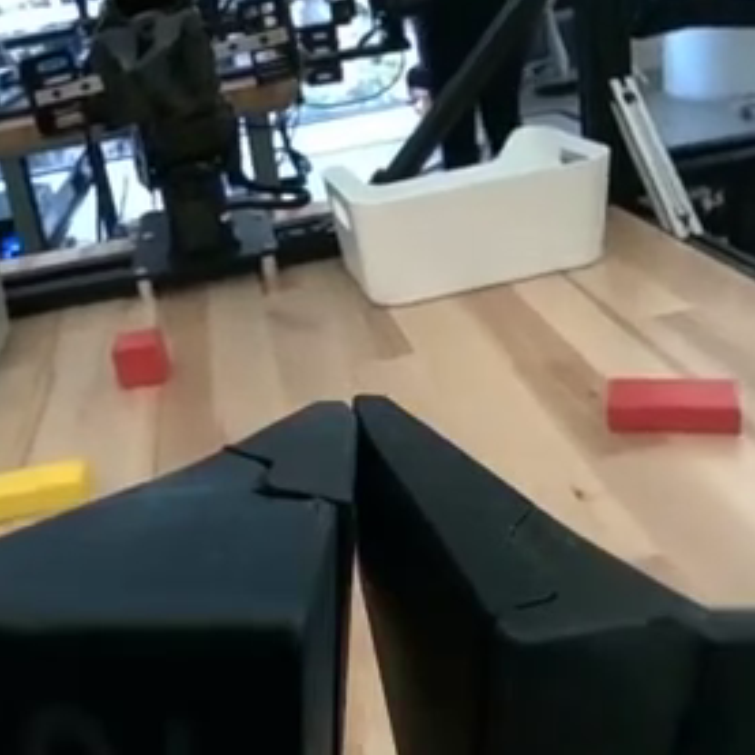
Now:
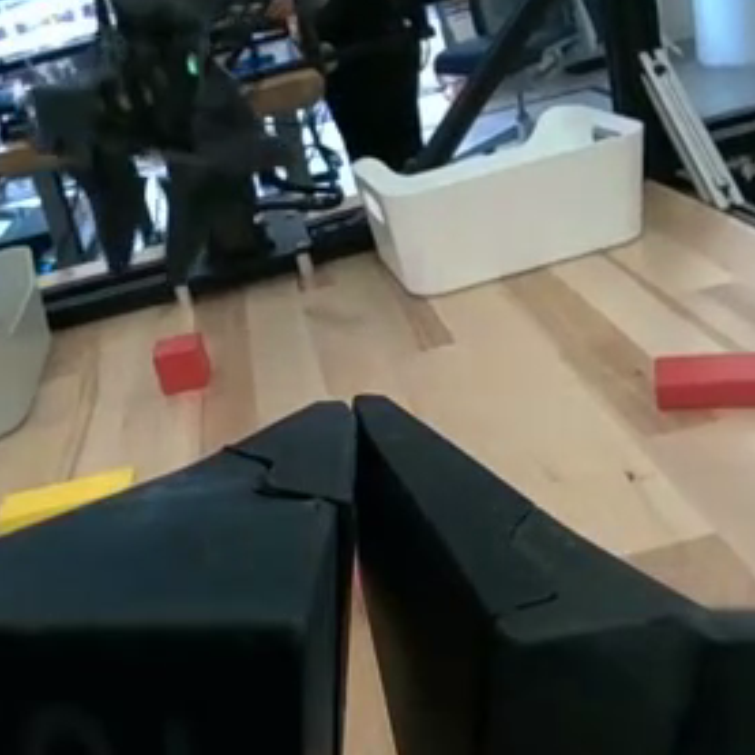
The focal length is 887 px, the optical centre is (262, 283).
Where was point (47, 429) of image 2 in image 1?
[0, 416]
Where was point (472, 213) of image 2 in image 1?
[439, 226]
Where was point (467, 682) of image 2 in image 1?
on the gripper
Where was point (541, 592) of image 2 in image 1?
on the gripper
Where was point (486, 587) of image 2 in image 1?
on the gripper
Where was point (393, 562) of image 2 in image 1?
on the gripper
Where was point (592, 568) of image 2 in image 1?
on the gripper
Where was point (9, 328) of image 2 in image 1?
out of view
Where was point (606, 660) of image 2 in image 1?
on the gripper
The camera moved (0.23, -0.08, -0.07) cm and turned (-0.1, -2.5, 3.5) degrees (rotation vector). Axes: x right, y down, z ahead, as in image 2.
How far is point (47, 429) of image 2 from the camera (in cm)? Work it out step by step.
In image 1: (0, 416)
Lens distortion: small
With the camera's turn undone = (0, 416) rotated by (0.1, 2.5, -3.5) degrees = (50, 427)
Disparity in x = 50 − 47 = 3 px, too small to triangulate
Depth ≈ 58.9 cm
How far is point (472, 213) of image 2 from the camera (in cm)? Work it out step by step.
In image 1: (439, 226)
Lens distortion: small
With the camera's turn undone = (439, 226) rotated by (0.1, 2.5, -3.5) degrees = (476, 212)
Disparity in x = 476 − 472 = 4 px, too small to triangulate
Depth ≈ 61.5 cm
